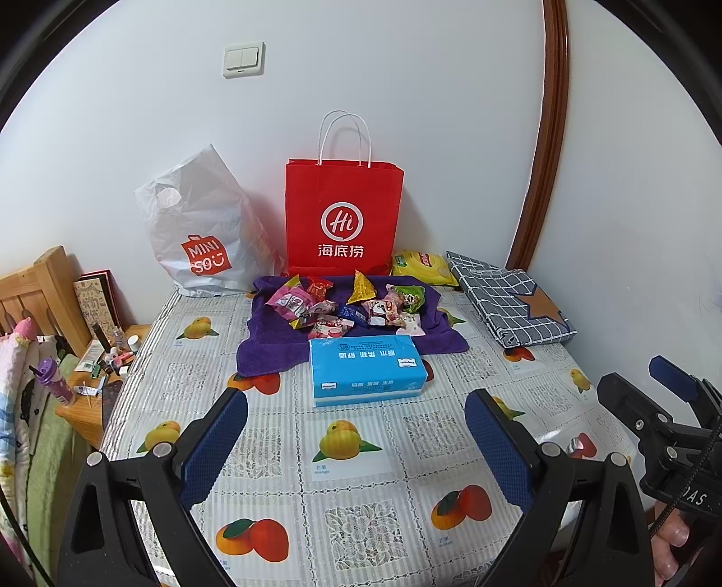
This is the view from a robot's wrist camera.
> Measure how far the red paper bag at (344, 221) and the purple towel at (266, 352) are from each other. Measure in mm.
301 mm
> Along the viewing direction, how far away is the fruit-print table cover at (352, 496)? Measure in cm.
27.0 cm
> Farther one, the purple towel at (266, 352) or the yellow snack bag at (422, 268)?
the yellow snack bag
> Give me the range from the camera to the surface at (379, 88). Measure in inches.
18.3 in
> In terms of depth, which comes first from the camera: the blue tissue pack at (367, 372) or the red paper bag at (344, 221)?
the blue tissue pack
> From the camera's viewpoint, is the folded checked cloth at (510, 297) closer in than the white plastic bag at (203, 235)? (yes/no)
no
